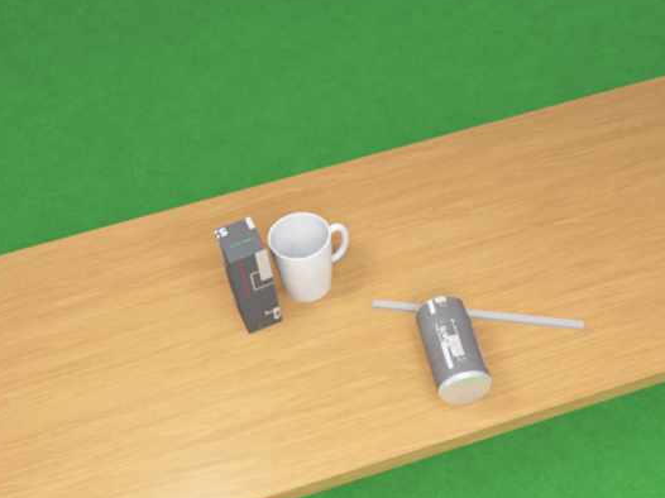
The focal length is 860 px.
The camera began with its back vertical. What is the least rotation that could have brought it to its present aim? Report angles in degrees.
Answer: Around 49°.
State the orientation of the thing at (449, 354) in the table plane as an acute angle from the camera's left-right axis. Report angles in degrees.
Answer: Around 80°.
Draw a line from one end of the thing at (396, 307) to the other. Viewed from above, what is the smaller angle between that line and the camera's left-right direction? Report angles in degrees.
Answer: Around 11°.
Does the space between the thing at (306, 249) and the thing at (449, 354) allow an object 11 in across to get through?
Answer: No.
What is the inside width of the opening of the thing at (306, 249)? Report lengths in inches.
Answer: Around 3 in.
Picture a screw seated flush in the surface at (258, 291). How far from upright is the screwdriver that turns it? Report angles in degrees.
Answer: Around 90°.
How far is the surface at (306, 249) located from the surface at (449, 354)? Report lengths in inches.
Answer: Around 11 in.
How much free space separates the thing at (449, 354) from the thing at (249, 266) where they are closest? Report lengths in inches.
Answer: Around 7 in.
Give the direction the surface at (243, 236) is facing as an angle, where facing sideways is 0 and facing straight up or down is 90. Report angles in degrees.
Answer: Around 90°.
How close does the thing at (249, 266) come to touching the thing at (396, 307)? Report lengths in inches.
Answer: Around 5 in.
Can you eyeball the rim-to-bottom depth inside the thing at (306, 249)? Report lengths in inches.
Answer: Around 4 in.
